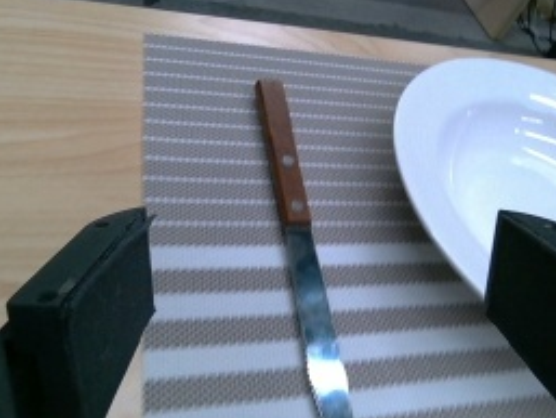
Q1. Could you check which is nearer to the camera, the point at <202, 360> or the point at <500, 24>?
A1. The point at <202, 360>.

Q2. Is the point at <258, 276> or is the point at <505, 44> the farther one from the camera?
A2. The point at <505, 44>.

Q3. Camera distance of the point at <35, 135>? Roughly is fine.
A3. About 23 centimetres.

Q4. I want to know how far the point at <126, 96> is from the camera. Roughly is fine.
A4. About 26 centimetres.

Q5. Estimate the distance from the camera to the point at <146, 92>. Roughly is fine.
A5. About 26 centimetres.

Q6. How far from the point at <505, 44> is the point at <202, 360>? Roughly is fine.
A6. About 200 centimetres.

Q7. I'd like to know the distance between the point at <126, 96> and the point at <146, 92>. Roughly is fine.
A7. About 1 centimetre.

